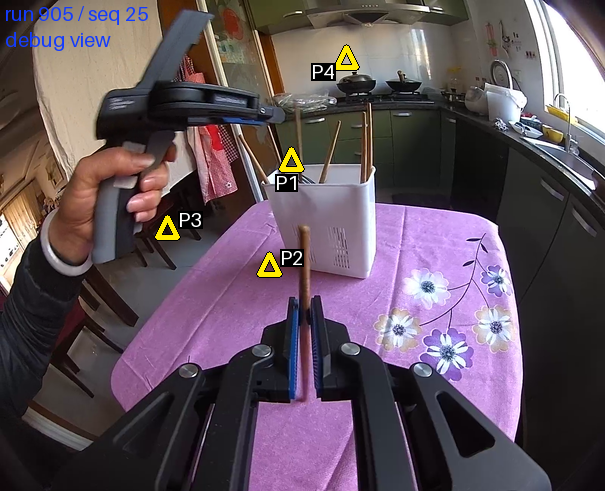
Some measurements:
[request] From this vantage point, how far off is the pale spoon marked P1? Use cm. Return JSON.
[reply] {"value_cm": 33.0}
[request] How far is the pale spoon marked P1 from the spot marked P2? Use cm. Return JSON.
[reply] {"value_cm": 18.6}
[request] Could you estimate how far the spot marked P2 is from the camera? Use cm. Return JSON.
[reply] {"value_cm": 41.4}
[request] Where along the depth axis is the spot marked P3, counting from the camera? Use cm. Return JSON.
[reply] {"value_cm": 227.8}
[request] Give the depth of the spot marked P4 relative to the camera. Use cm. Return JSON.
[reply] {"value_cm": 150.9}
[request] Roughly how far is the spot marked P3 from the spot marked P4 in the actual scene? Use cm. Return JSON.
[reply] {"value_cm": 249.3}
